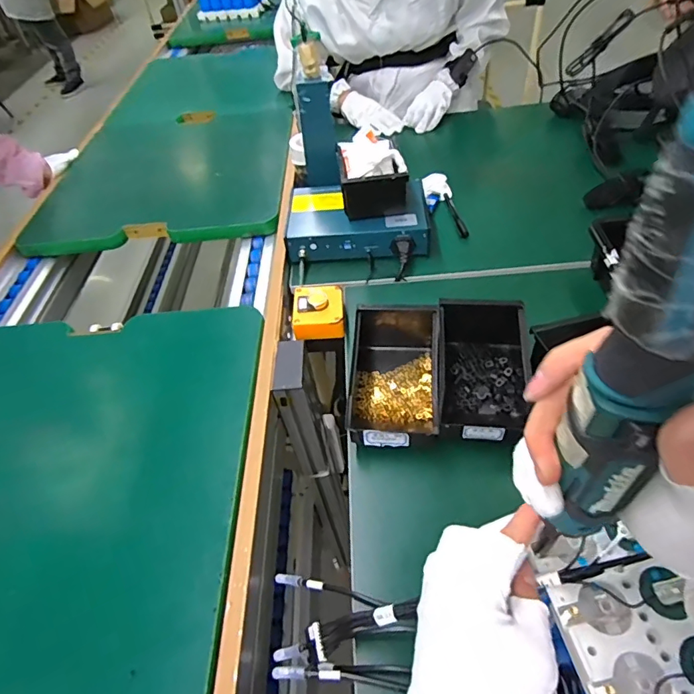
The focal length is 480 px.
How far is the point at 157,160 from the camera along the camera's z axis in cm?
138.0

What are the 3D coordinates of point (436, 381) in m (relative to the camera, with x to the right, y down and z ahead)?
(0.101, 0.039, 0.544)

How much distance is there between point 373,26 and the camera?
105.7 cm

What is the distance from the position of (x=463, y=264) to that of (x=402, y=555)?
0.46 m

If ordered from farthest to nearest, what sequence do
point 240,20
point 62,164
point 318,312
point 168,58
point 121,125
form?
point 240,20
point 168,58
point 121,125
point 62,164
point 318,312

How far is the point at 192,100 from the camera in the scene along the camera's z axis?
1652 mm

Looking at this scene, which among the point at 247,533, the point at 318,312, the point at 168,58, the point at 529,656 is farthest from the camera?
the point at 168,58

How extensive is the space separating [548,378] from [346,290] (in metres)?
0.55

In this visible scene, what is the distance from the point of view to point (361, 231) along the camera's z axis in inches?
30.13

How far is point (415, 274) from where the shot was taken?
2.545 ft

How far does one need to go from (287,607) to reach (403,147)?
3.107 ft

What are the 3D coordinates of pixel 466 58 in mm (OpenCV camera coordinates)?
(262, -635, 1062)

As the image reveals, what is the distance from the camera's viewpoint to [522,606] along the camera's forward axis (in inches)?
11.60

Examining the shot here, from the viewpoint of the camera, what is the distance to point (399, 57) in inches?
44.06

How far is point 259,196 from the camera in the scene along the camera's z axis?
179.5 cm

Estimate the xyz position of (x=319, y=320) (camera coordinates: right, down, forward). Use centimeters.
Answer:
(-3.8, -3.7, 67.3)

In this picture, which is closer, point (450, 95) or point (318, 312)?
point (318, 312)

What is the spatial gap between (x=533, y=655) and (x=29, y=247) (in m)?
0.96

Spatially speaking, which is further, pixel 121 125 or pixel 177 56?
pixel 177 56

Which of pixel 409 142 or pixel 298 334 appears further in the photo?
pixel 409 142

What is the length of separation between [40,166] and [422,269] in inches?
32.77

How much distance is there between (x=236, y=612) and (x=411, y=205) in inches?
25.25

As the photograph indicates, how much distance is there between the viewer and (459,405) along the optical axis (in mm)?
588
